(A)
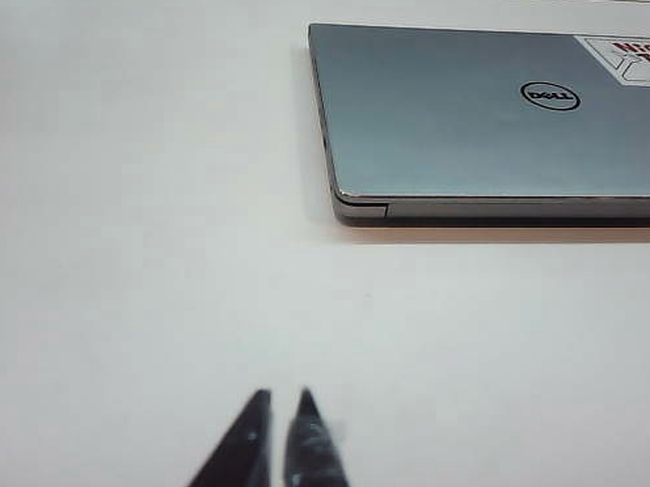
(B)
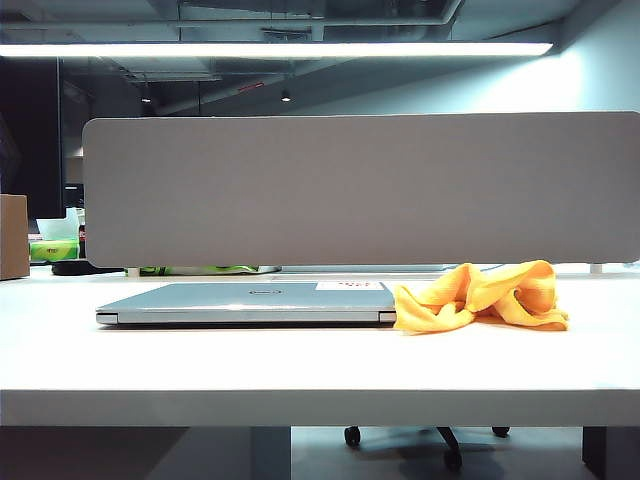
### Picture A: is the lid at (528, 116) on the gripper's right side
Yes.

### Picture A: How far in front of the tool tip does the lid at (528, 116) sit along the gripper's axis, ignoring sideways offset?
29.8 centimeters.

